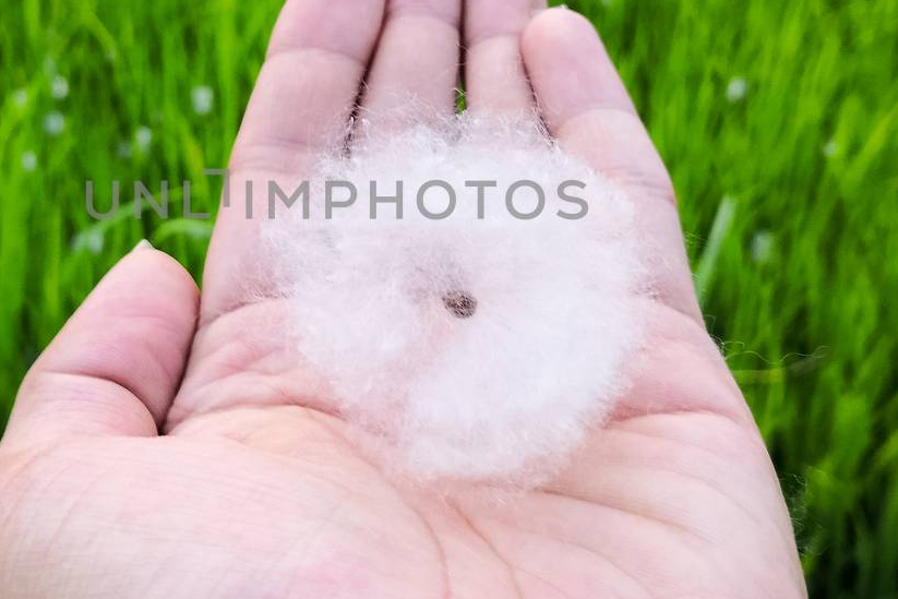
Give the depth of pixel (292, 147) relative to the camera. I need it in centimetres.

22.8 centimetres

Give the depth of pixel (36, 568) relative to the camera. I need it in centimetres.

15.7 centimetres

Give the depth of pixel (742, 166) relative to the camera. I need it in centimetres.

23.7 centimetres

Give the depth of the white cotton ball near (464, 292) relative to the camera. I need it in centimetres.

22.6 centimetres

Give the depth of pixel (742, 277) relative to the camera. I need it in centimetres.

21.6 centimetres

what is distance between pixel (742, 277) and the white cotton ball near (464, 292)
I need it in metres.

0.045 metres

